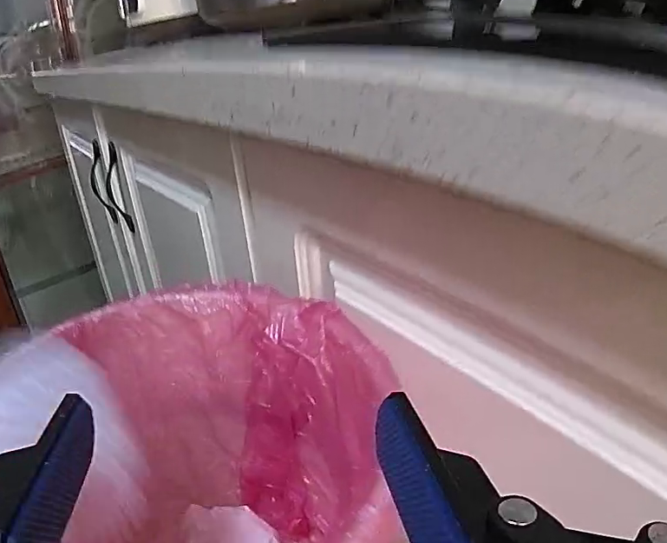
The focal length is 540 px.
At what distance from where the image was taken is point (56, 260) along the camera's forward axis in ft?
3.95

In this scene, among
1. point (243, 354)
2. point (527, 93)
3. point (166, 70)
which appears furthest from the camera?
point (166, 70)

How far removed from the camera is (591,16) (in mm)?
331

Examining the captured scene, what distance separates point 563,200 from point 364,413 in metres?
0.13

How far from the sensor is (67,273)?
4.045ft

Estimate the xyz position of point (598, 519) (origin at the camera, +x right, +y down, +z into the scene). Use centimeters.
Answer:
(13.3, 11.5, 21.5)

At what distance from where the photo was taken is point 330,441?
30.2 cm

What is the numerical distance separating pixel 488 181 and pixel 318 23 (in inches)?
23.73

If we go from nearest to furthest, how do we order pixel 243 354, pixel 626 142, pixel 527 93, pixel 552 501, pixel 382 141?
pixel 626 142 < pixel 527 93 < pixel 382 141 < pixel 552 501 < pixel 243 354

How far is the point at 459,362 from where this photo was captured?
271 millimetres

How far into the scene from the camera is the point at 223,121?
0.32m

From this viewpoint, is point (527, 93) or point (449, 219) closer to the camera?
point (527, 93)

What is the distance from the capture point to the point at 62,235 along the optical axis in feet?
3.92

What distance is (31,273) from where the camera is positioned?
1.16 metres

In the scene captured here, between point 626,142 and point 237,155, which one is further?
point 237,155

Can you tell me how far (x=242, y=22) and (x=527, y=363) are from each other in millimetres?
635

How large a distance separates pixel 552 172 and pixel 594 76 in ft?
0.19

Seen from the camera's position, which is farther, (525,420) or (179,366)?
(179,366)

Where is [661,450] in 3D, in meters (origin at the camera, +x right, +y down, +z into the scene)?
(0.140, 0.071, 0.183)

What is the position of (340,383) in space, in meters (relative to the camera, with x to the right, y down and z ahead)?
(0.004, 0.057, 0.269)

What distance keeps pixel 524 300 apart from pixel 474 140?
7.6 centimetres

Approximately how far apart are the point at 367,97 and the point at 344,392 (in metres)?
0.14

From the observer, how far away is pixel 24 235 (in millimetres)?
1124
